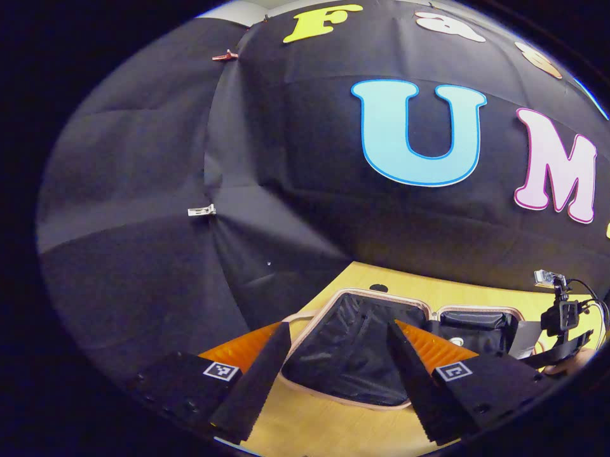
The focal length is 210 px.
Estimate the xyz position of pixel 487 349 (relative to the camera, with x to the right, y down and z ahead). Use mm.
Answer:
(359, 294, 219)

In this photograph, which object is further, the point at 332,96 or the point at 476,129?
the point at 332,96

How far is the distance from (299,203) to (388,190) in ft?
0.925

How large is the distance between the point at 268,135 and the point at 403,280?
684 millimetres

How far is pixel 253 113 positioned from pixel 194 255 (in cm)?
53.0

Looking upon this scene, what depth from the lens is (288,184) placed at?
626mm

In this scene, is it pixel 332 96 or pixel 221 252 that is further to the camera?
pixel 221 252

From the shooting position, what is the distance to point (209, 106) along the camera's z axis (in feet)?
1.694

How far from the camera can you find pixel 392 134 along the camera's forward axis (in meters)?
0.399

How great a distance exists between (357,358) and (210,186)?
630 millimetres

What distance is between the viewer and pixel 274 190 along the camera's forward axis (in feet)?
2.140

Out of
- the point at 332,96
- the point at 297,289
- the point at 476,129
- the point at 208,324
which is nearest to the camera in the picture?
the point at 476,129

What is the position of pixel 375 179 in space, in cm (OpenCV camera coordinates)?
(17.1, -14.1, 48.0)

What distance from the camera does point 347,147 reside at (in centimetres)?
48.0

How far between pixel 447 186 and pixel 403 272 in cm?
37.6

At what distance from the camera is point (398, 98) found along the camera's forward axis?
0.350 meters

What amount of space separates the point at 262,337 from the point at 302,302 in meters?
0.666

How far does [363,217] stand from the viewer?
0.566m

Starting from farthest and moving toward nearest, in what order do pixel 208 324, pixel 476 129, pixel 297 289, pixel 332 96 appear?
1. pixel 297 289
2. pixel 208 324
3. pixel 332 96
4. pixel 476 129

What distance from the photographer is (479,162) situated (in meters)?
0.313

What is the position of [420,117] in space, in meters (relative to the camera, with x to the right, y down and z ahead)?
(0.244, -0.292, 0.348)

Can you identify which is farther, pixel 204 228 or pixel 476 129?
pixel 204 228

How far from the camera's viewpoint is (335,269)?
75.0 centimetres
